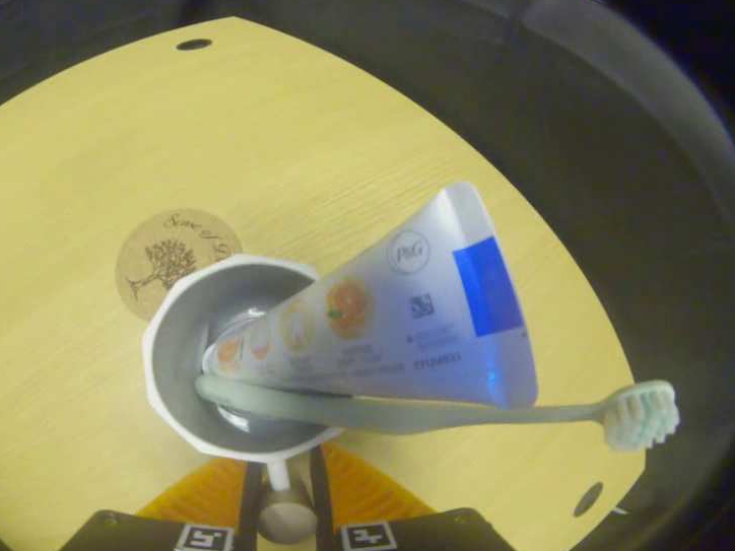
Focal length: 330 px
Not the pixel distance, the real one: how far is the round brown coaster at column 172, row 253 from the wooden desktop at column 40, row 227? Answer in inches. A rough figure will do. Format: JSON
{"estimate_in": 6}
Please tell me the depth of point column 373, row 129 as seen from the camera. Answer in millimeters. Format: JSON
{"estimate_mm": 316}
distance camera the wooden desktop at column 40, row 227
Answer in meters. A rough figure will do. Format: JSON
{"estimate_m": 0.18}
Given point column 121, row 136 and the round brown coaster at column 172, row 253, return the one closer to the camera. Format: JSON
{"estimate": "round brown coaster at column 172, row 253"}
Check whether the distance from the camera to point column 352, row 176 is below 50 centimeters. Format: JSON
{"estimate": true}
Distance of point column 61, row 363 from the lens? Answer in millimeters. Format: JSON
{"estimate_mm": 145}
